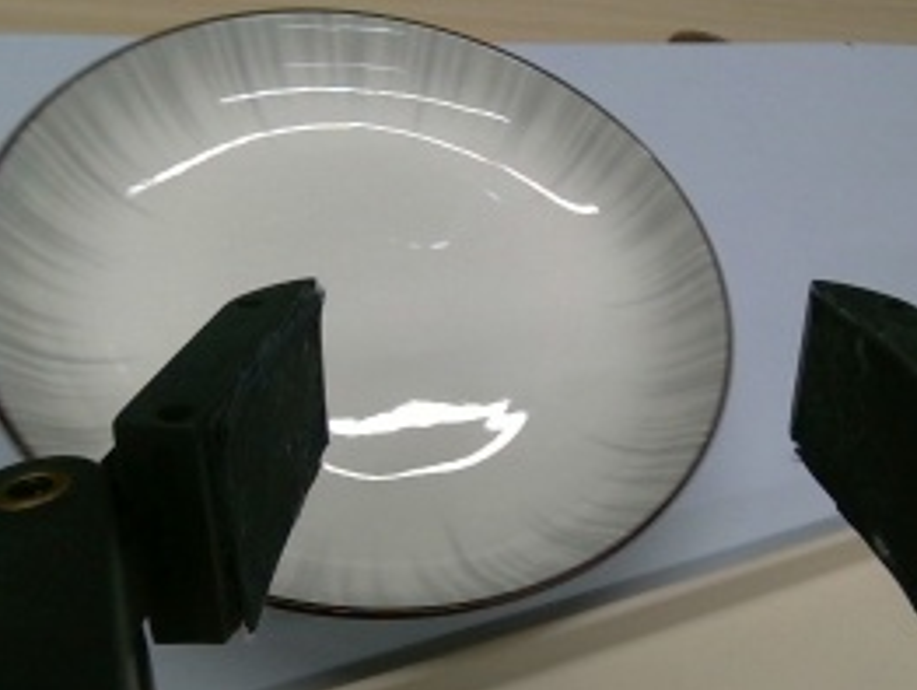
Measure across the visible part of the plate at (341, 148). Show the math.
Real size: about 17.5 cm
Opposite edges: (35, 113), (677, 493)
Size in pixels = sqrt((677 - 35)^2 + (493 - 113)^2) = 746 px
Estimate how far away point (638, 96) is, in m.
0.300
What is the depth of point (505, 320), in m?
0.215
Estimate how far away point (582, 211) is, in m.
0.239
